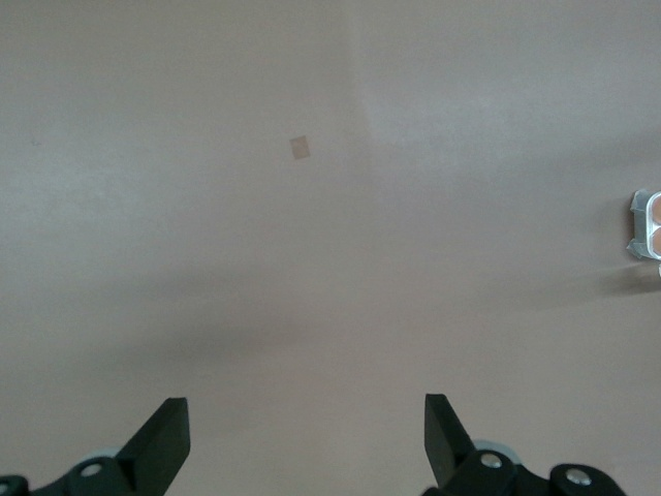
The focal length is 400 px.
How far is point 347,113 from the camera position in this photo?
1.835 ft

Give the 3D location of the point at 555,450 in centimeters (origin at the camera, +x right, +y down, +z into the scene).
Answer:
(35.8, 31.9, 64.1)

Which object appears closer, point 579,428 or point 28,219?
point 28,219

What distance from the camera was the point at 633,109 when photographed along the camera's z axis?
1.858ft

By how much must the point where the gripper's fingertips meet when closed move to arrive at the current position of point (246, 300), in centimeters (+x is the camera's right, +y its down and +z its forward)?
(-11.9, 0.9, 43.1)

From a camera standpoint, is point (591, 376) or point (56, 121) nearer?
point (56, 121)

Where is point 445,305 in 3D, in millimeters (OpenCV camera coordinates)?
(169, 80, 603)

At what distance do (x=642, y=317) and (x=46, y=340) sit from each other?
910mm

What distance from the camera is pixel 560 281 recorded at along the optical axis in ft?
1.97

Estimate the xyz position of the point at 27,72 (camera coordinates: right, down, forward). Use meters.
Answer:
(-0.418, -0.245, 0.543)

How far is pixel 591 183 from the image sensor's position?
1.905ft

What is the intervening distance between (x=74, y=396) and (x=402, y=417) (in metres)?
0.51

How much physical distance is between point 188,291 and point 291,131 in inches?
10.93

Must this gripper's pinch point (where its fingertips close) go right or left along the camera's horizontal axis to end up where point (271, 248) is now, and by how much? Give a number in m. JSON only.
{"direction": "left", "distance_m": 0.081}

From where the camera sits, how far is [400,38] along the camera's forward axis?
546mm

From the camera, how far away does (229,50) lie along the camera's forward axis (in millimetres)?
544

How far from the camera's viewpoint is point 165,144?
22.05 inches

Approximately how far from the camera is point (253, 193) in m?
0.57

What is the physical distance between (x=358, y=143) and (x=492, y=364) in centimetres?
39.3

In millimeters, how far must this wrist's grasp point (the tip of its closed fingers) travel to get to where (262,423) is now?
513

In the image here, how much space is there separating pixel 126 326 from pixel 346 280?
0.34 metres

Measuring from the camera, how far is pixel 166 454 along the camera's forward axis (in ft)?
0.43

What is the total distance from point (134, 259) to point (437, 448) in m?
0.56

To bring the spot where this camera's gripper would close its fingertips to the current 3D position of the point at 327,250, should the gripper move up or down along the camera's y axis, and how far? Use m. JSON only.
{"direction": "up", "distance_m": 0.065}

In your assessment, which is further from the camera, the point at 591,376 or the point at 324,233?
the point at 591,376
